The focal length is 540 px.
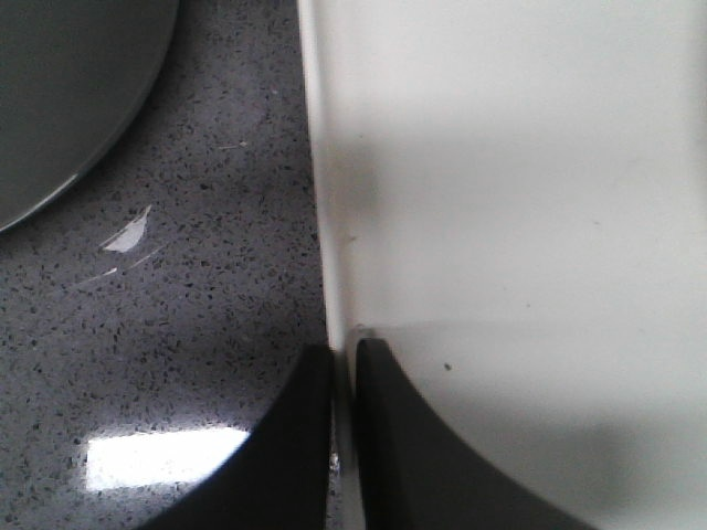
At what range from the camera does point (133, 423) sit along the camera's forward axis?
0.720 feet

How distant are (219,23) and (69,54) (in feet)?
0.214

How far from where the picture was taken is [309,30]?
0.156 m

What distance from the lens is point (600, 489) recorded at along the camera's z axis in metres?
0.139

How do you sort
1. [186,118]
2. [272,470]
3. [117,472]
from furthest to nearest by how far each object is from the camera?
1. [186,118]
2. [117,472]
3. [272,470]

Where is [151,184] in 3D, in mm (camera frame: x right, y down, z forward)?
(-82, -25, 236)

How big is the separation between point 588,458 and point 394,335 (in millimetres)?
57

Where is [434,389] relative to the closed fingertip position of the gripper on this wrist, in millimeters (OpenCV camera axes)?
(24, 8, 20)

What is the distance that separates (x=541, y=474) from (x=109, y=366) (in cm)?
16.7

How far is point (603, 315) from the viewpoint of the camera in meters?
0.142

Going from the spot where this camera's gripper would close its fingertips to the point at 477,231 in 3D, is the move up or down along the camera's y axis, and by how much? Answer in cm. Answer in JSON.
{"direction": "up", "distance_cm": 3.3}

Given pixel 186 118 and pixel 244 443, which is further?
pixel 186 118

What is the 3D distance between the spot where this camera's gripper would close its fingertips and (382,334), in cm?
2.6

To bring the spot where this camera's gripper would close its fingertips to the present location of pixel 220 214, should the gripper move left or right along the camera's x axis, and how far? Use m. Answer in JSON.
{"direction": "left", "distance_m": 0.052}

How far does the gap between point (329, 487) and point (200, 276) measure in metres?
0.099

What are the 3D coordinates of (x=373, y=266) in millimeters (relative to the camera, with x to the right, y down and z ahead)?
(9, 7, 145)

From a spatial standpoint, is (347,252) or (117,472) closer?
(347,252)

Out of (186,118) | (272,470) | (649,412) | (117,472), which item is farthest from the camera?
(186,118)

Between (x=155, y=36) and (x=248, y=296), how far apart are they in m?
0.112

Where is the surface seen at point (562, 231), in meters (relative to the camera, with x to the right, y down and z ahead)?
(0.059, -0.003, 0.145)

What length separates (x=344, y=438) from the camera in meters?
0.124

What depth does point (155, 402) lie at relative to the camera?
0.221 m

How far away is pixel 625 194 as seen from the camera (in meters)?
0.146

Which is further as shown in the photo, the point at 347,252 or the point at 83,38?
the point at 83,38

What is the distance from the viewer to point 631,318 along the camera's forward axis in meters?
0.143

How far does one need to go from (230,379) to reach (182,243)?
0.060 m

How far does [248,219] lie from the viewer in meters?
0.236
